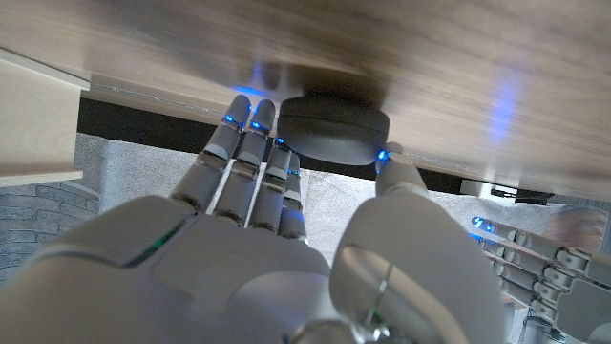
Question: Give me the depth of the case located at <333, 129>. Use inches. Roughly is fine.
Answer: 4

Question: Can you tell how far the spot at pixel <103, 75> is from the camera in inches? Roughly is fine.
Answer: 8

Question: Compute the norm of the vector from the spot at pixel <454, 126> to the case located at <333, 129>. Use inches. Roughly is fine.
Answer: 4

Question: Which sits further from the lens, the spot at pixel <122, 87> or the spot at pixel <60, 12>?
Answer: spot at pixel <122, 87>

Question: Given the spot at pixel <454, 126> and the spot at pixel <552, 118>, return the one farther from the camera.
Answer: spot at pixel <454, 126>

Question: Say how much deeper the spot at pixel <496, 204> sits than the spot at pixel <382, 65>. Use inches. Roughly is fine.
Answer: 23

Question: I'd like to know the distance between the spot at pixel <103, 75> and the spot at pixel <552, 118>. Use inches. Roughly is fine.
Answer: 14

